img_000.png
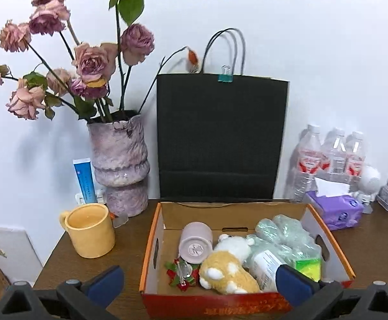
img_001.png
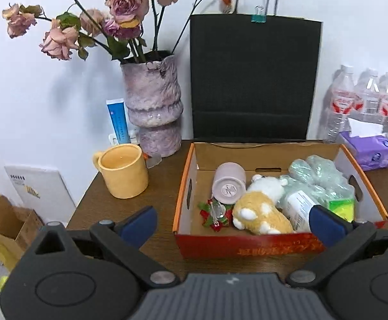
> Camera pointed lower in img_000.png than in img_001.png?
no
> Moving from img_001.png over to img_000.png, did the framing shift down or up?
up
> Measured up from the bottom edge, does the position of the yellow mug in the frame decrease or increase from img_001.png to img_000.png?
decrease
